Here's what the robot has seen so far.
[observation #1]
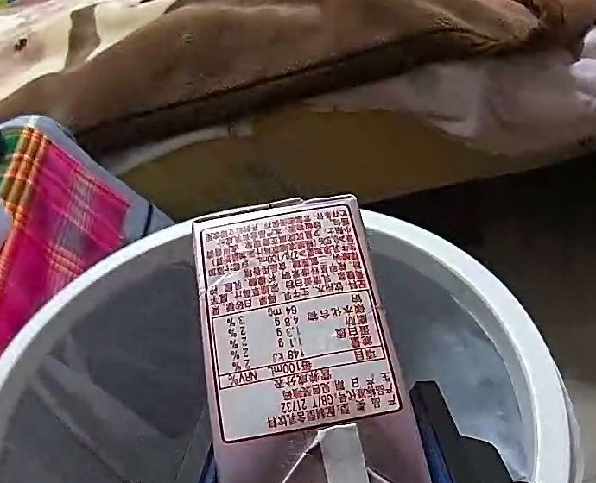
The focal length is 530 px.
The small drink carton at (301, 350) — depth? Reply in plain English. By my estimate, the small drink carton at (301, 350) is 94 millimetres from the camera.
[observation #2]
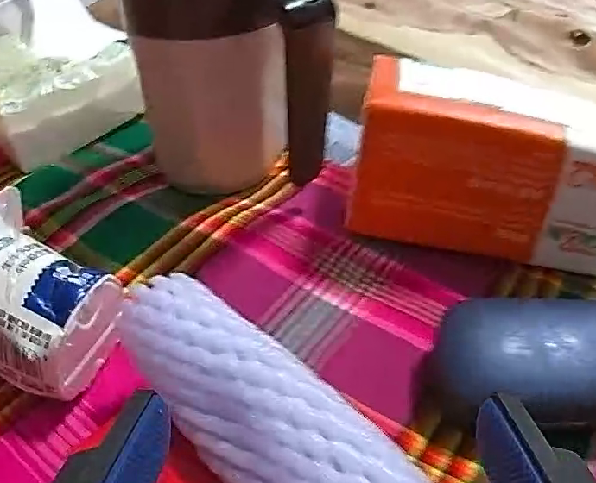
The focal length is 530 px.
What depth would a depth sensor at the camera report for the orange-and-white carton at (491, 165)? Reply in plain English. The orange-and-white carton at (491, 165) has a depth from the camera of 220 millimetres.
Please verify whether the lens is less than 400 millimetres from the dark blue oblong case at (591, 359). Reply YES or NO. YES
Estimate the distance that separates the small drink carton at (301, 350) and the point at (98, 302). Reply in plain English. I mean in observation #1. Measured in 3D, the distance from the small drink carton at (301, 350) to the point at (98, 302) is 187 millimetres.
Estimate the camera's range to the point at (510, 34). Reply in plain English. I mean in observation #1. By my estimate, the point at (510, 34) is 535 millimetres from the camera.
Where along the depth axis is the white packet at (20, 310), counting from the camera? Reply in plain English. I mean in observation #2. The distance between the lens and the white packet at (20, 310) is 154 millimetres.
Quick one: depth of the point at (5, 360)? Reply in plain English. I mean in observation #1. Measured from the camera, the point at (5, 360) is 218 millimetres away.
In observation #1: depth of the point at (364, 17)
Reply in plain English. The estimated depth of the point at (364, 17) from the camera is 577 millimetres.
